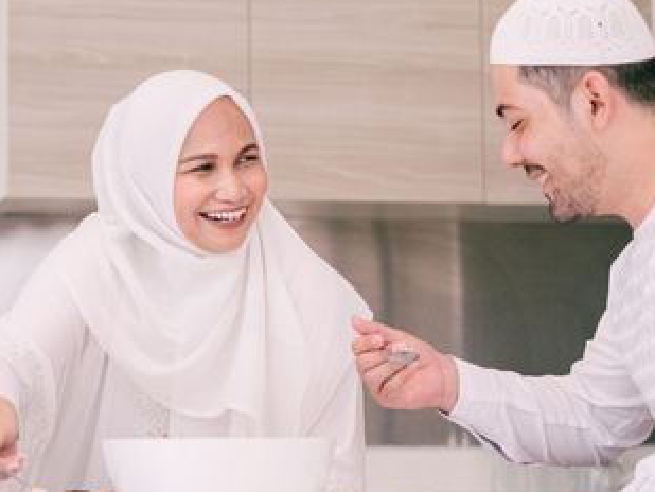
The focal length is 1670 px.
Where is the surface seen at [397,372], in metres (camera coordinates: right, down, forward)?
(0.09, 0.16, 2.06)

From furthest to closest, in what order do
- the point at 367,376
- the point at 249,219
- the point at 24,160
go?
the point at 24,160, the point at 249,219, the point at 367,376

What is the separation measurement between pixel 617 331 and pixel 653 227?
21 cm

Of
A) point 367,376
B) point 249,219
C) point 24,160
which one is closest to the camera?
point 367,376

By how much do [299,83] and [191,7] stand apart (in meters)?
0.29

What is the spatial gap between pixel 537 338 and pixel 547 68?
220 cm

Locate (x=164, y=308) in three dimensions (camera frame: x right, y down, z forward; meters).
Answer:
(-0.24, 0.09, 2.42)

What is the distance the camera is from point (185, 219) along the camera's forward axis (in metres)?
2.37

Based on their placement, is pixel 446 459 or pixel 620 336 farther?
pixel 446 459

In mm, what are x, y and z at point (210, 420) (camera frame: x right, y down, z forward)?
(-164, 246, 2347)

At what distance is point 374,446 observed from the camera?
158 inches

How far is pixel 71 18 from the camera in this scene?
357cm

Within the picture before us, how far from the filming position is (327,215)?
13.1ft

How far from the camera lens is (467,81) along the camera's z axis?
3.76m

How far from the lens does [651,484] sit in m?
1.53

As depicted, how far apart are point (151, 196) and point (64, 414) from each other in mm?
338

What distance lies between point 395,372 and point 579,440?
27cm

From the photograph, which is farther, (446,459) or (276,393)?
(446,459)

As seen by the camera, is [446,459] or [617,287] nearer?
[617,287]

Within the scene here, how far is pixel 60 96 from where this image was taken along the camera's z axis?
3.55m

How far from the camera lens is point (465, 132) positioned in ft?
12.3

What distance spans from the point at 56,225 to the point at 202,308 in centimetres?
157

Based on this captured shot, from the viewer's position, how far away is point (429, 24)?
3.76 meters
